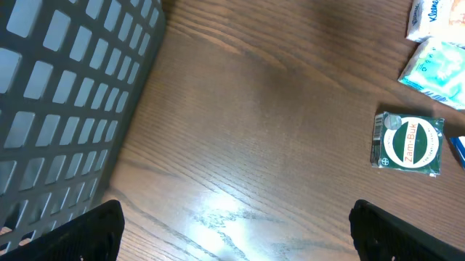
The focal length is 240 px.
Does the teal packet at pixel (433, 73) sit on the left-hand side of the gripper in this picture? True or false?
false
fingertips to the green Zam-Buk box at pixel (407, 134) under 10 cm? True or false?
false
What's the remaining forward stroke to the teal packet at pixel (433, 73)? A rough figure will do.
7 in
